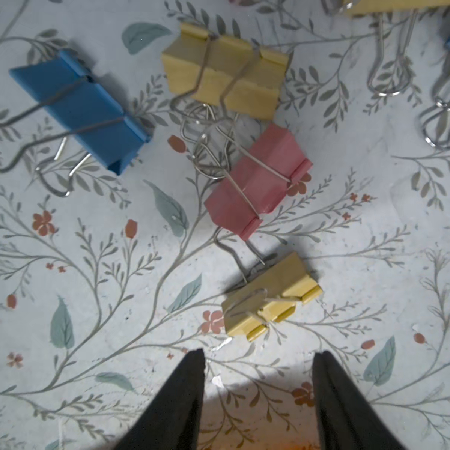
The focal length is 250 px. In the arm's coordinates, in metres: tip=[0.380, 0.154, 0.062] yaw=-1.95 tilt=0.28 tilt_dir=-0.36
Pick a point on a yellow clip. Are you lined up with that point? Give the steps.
Yellow clip: pixel (271, 300)
Spot straight below the gripper: (263, 316)
Error right in the image ≈ 0.004 m
Error up in the image ≈ 0.009 m
Image right, in the arm's axes = (cos(yaw), sin(yaw)) = (cos(-1.95), sin(-1.95)) = (-0.370, -0.929)
Image up, in the arm's axes = (-sin(yaw), cos(yaw)) = (0.929, -0.370)
Move = error right × image right + error up × image up = 0.004 × (-0.370, -0.929) + 0.009 × (0.929, -0.370) = (0.007, -0.007) m
Target = tip + move = (0.380, 0.154) + (0.007, -0.007) = (0.387, 0.147) m
Distance to move = √(0.007² + (-0.007)²) = 0.010 m
Lined up (within 0.02 m)? 0.010 < 0.02, so yes
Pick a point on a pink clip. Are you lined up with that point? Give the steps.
Pink clip: pixel (259, 182)
Spot straight below the gripper: (263, 316)
Error right in the image ≈ -0.002 m
Error up in the image ≈ 0.063 m
Image right, in the arm's axes = (cos(yaw), sin(yaw)) = (cos(-1.95), sin(-1.95)) = (-0.370, -0.929)
Image up, in the arm's axes = (-sin(yaw), cos(yaw)) = (0.929, -0.370)
Move = error right × image right + error up × image up = -0.002 × (-0.370, -0.929) + 0.063 × (0.929, -0.370) = (0.059, -0.021) m
Target = tip + move = (0.380, 0.154) + (0.059, -0.021) = (0.439, 0.133) m
Distance to move = √(0.059² + (-0.021)²) = 0.063 m
Lined up (within 0.02 m)? 0.063 ≥ 0.02, so no
